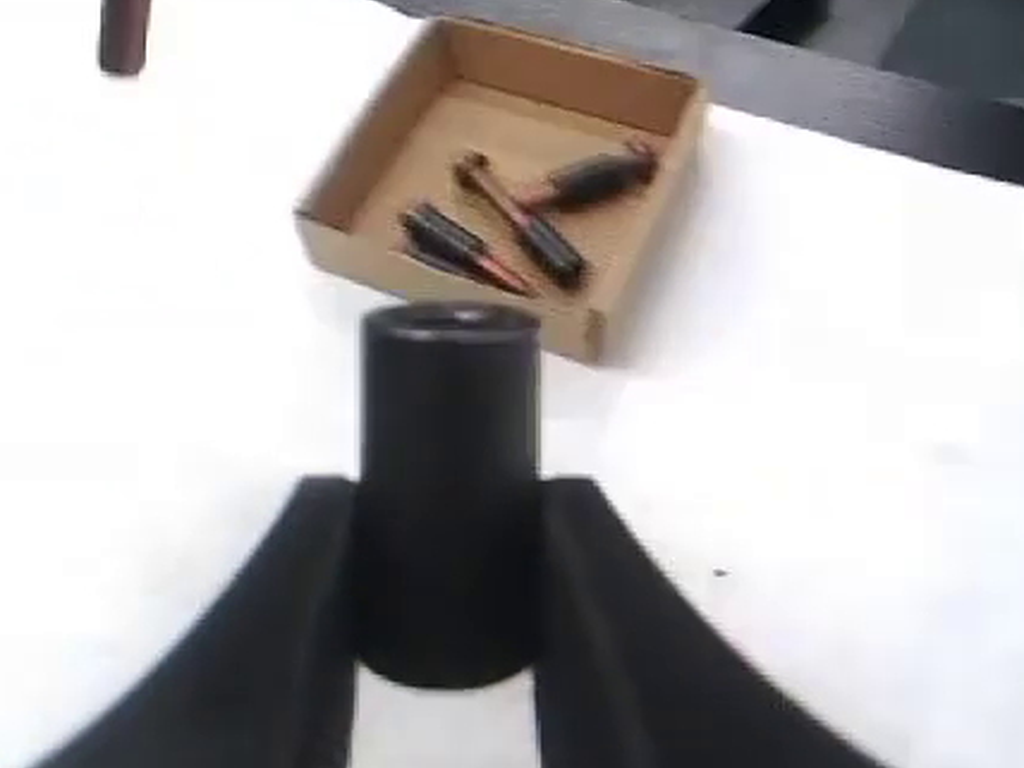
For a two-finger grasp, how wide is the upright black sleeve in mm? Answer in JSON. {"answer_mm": 18}
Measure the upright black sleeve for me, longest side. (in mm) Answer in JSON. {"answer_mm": 36}
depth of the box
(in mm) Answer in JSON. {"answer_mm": 519}
